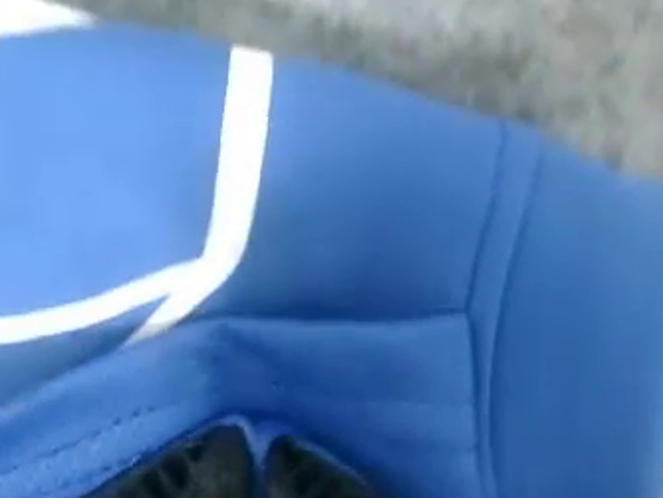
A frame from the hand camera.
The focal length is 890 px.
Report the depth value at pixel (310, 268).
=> 11.5 centimeters
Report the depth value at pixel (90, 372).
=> 11.5 centimeters
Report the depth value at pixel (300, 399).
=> 12.0 centimeters
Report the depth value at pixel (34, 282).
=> 11.4 centimeters
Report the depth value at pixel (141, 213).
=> 11.2 centimeters
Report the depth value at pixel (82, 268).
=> 11.4 centimeters
